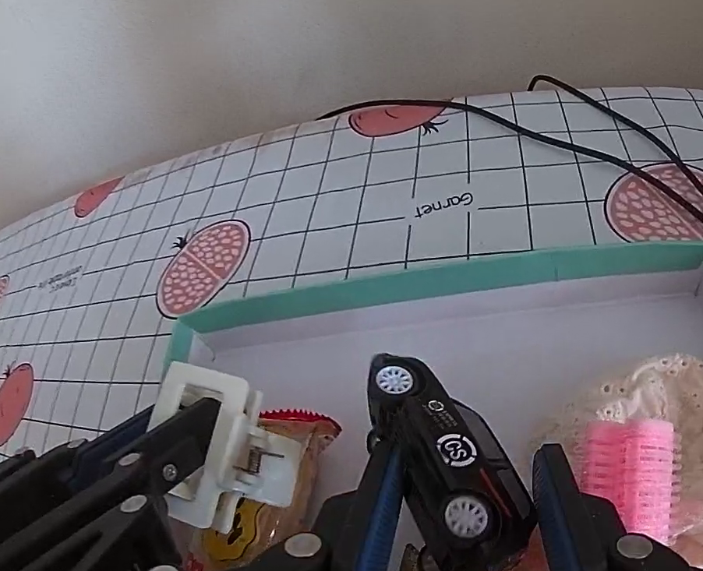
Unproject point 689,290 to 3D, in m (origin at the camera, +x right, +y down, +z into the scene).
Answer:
(0.133, -0.001, 0.157)

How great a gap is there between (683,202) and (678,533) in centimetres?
16.0

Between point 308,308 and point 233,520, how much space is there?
0.299ft

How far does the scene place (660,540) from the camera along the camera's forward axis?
73mm

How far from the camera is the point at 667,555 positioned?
0.188ft

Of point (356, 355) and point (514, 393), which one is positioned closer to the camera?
point (514, 393)

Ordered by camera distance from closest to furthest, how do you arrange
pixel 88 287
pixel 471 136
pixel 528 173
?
pixel 528 173 < pixel 471 136 < pixel 88 287

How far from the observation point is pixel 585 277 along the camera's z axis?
0.17m

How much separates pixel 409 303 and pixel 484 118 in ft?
0.48

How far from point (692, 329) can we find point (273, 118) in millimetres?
375

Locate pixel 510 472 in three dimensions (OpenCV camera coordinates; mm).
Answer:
(38, 46, 106)

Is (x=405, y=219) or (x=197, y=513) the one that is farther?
(x=405, y=219)

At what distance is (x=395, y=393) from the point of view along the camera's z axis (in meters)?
0.12

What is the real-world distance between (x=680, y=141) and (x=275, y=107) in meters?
0.33

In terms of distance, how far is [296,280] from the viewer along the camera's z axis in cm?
24.4

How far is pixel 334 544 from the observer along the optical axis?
0.07m

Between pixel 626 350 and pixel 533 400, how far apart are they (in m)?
0.04

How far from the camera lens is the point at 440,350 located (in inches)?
7.31

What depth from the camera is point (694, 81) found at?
0.924 feet

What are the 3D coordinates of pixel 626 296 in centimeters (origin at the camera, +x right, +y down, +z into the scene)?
(10.8, 0.3, 16.7)

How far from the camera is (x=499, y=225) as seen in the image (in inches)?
8.63

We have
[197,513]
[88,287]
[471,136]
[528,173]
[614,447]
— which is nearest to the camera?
[614,447]

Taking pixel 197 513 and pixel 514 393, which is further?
pixel 514 393
